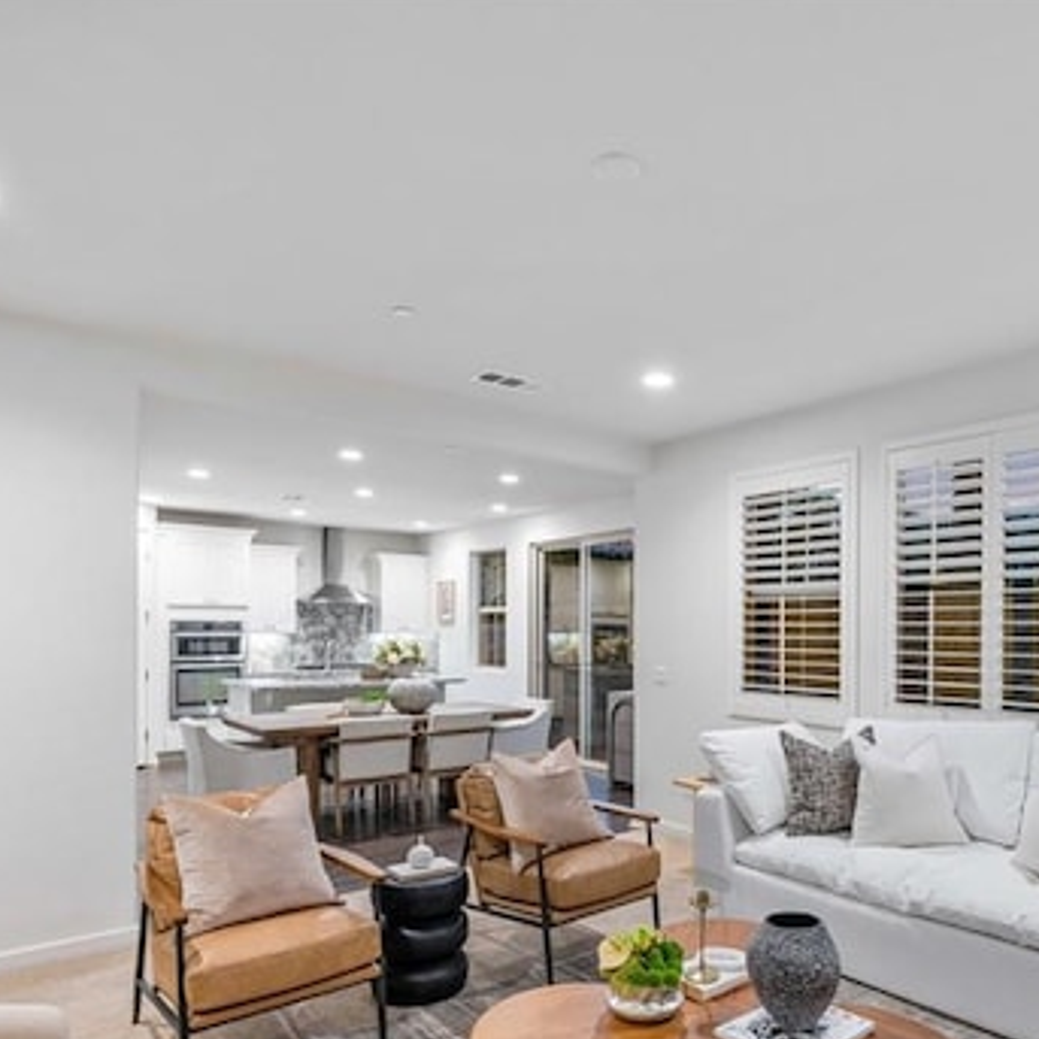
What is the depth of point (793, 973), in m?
2.154
